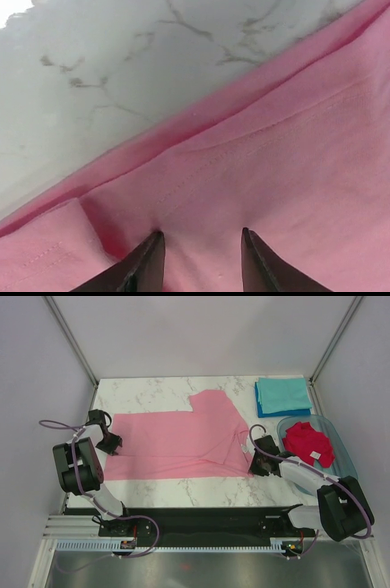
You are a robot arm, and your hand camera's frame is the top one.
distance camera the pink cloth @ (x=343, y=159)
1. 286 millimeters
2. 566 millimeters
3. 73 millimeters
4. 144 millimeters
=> 4
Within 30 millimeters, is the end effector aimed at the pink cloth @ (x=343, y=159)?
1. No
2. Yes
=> 1
